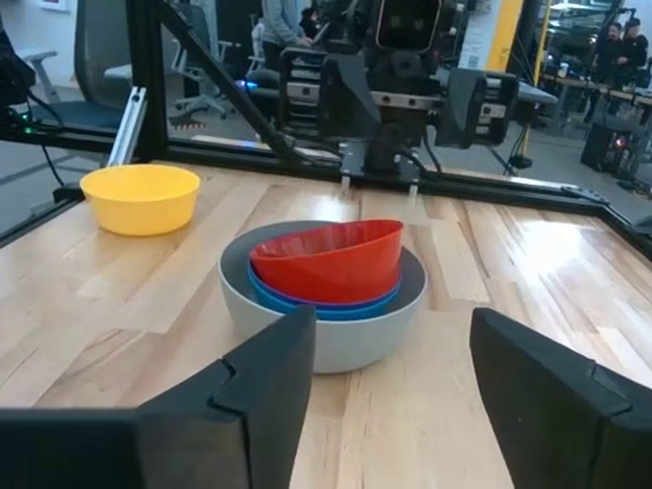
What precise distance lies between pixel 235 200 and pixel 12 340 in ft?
1.046

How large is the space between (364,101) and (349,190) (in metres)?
0.402

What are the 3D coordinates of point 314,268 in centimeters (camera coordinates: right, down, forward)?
(-0.7, 1.5, 28.3)

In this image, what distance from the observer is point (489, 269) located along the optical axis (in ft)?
1.580

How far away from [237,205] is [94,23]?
2111mm

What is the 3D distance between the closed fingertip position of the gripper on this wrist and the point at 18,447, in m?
0.084

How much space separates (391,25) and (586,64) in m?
4.895

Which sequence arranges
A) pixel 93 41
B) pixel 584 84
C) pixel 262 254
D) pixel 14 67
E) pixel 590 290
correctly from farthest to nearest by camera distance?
pixel 584 84 → pixel 93 41 → pixel 14 67 → pixel 590 290 → pixel 262 254

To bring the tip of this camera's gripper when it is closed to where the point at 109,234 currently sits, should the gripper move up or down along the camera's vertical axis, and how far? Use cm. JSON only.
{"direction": "up", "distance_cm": 3.0}

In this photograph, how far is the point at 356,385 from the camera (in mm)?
309

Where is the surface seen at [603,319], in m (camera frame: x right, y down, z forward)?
(0.273, 0.074, 0.409)

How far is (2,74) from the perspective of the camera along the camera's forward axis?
69.2 cm

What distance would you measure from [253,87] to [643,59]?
13.929 ft

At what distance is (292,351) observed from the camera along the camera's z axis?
0.081 m

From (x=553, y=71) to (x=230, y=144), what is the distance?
4.737 meters

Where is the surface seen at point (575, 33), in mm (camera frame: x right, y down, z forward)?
(2488, -2110, 4188)

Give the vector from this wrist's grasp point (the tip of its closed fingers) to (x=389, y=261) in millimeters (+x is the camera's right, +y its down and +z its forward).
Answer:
(25, -8, 194)

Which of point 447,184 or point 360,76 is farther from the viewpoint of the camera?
point 447,184

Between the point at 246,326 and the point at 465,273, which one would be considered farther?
the point at 465,273

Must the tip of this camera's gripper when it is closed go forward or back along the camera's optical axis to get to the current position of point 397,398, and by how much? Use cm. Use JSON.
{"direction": "forward", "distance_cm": 19.2}

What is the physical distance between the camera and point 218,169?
2.329 feet

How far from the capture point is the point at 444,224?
0.589m

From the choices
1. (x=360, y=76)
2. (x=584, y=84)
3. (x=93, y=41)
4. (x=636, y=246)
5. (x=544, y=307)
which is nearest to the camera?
(x=360, y=76)

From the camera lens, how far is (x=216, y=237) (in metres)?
0.495

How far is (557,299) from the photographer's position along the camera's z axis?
0.436m

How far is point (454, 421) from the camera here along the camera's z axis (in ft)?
0.935

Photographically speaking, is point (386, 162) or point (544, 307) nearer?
point (544, 307)
